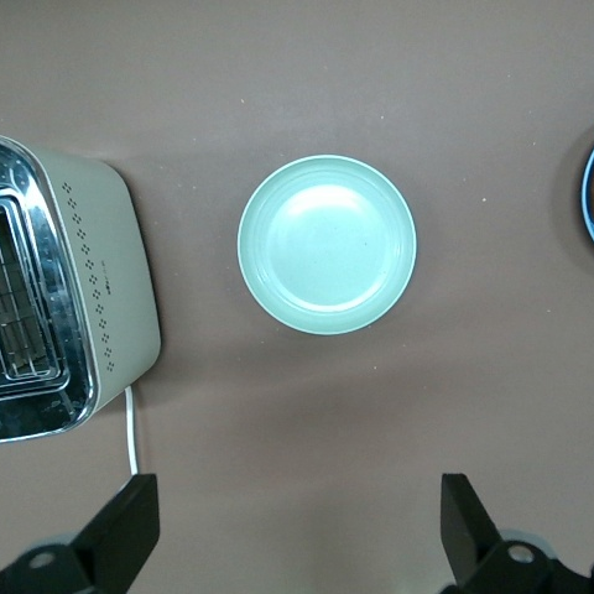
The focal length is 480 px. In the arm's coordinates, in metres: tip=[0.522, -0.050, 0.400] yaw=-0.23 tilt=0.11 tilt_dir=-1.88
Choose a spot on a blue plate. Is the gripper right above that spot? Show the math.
Blue plate: at (326, 238)
Spot straight below the gripper: (326, 287)
Error right in the image ≈ 0.001 m
Error up in the image ≈ 0.057 m
Image right, in the arm's axes = (cos(yaw), sin(yaw)) = (cos(-0.23), sin(-0.23)) = (0.974, -0.228)
Image up, in the arm's axes = (-sin(yaw), cos(yaw)) = (0.228, 0.974)
Move = error right × image right + error up × image up = 0.001 × (0.974, -0.228) + 0.057 × (0.228, 0.974) = (0.014, 0.055) m
Target = tip + move = (0.522, -0.050) + (0.014, 0.055) = (0.536, 0.005) m
Length of the move = √(0.014² + 0.055²) = 0.057 m
Lined up (within 0.02 m)? 0.057 ≥ 0.02, so no
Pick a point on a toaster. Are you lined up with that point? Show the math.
Toaster: at (37, 225)
Spot straight below the gripper: (326, 287)
Error right in the image ≈ -0.221 m
Error up in the image ≈ 0.083 m
Image right, in the arm's axes = (cos(yaw), sin(yaw)) = (cos(-0.23), sin(-0.23)) = (0.974, -0.228)
Image up, in the arm's axes = (-sin(yaw), cos(yaw)) = (0.228, 0.974)
Move = error right × image right + error up × image up = -0.221 × (0.974, -0.228) + 0.083 × (0.228, 0.974) = (-0.196, 0.131) m
Target = tip + move = (0.522, -0.050) + (-0.196, 0.131) = (0.326, 0.081) m
Length of the move = √((-0.196)² + 0.131²) = 0.236 m
Lined up (within 0.02 m)? 0.236 ≥ 0.02, so no
